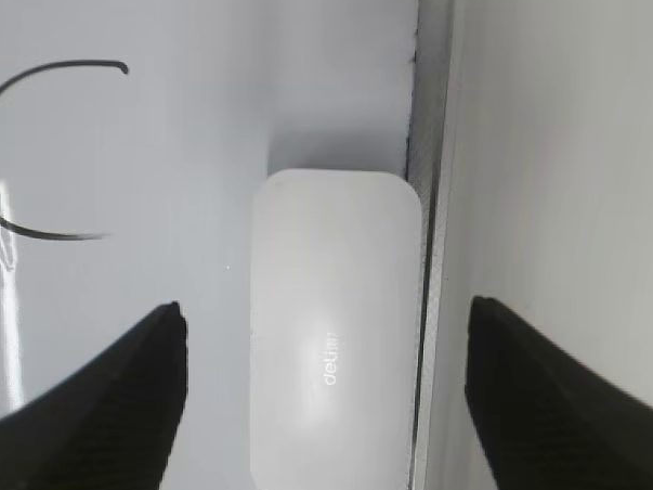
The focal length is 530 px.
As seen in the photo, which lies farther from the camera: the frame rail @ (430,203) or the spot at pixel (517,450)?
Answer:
The frame rail @ (430,203)
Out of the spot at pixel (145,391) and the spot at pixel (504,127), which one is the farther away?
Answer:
The spot at pixel (504,127)
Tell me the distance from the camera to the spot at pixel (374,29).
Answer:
Roughly 20.7 centimeters
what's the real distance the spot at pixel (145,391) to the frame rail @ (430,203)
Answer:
Roughly 15.6 centimeters
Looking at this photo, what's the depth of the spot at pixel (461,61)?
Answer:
Roughly 21.3 centimeters
